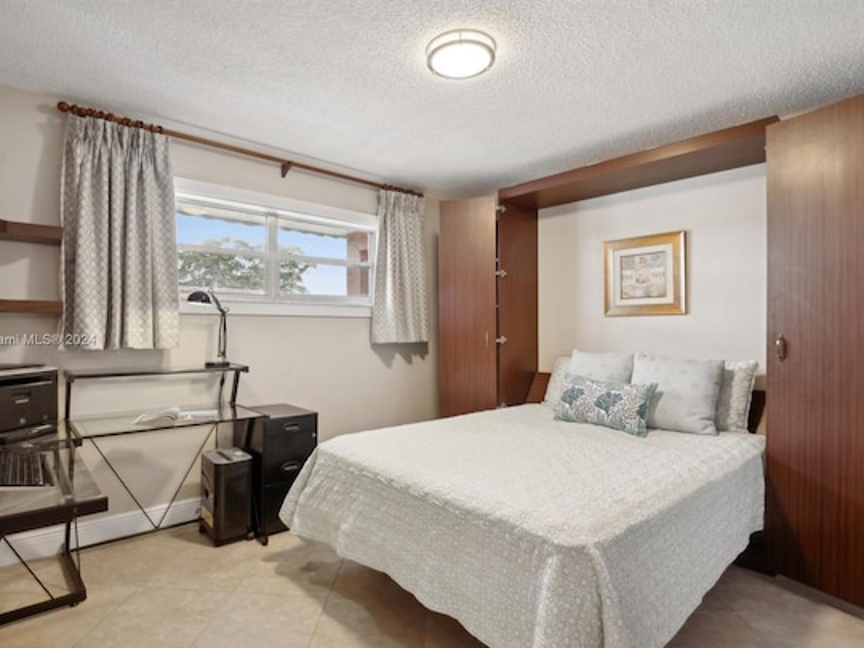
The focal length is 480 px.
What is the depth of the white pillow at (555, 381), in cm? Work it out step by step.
Edge pixels: (564, 355), (549, 407)
Physical size ≈ 38.5 cm
Size in pixels = √((564 - 549)² + (407 - 355)²) = 54 px
Depth = focal length · physical size / size in pixels = 480 · 38.5 / 54 = 342.2 cm
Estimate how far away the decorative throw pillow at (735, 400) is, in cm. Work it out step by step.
Edge pixels: (742, 360), (731, 431)
Physical size ≈ 39.3 cm
Size in pixels = √((742 - 731)² + (431 - 360)²) = 72 px
Depth = focal length · physical size / size in pixels = 480 · 39.3 / 72 = 262.0 cm
